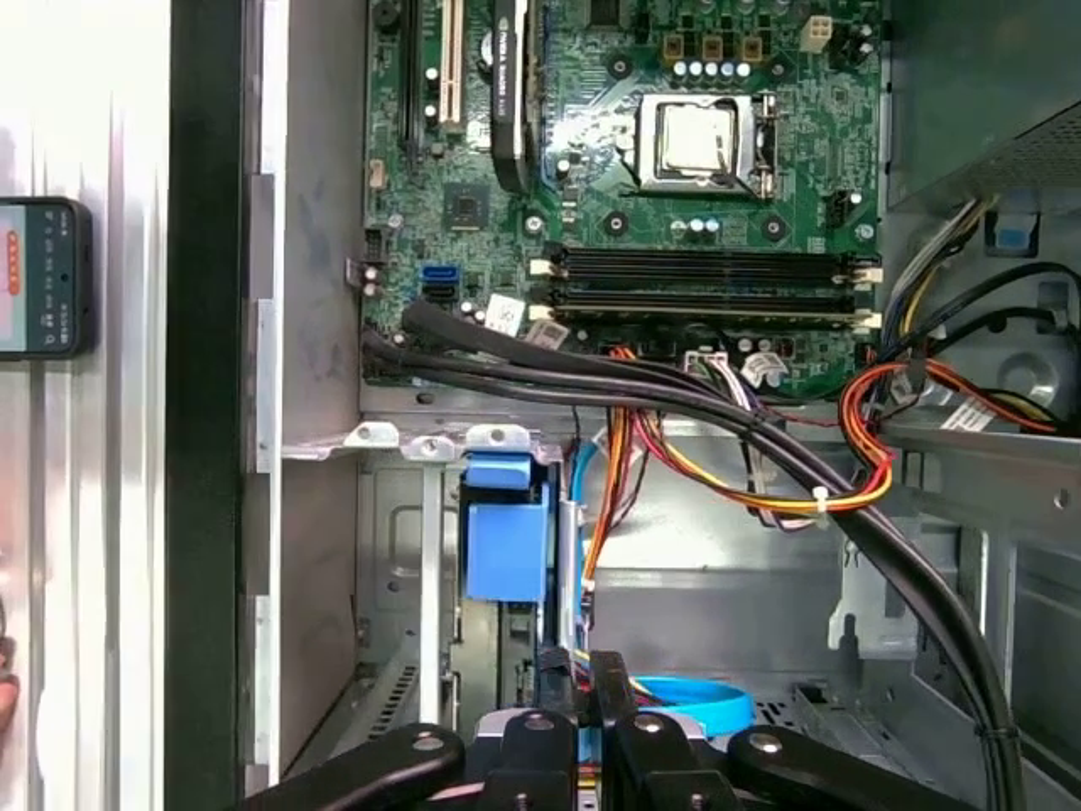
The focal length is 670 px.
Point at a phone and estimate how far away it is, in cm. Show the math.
Pixel: (46, 232)
Edges: (46, 198), (46, 359)
Size in pixels = 359 - 198 = 161 px
Actual size ≈ 7.9 cm
Depth = focal length · actual size / size in pixels = 670 · 7.9 / 161 = 32.9 cm
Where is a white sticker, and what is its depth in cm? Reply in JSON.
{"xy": [504, 316], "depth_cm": 25.0}
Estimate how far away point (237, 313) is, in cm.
16.3
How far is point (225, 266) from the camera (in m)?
0.163
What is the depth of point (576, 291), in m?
0.310
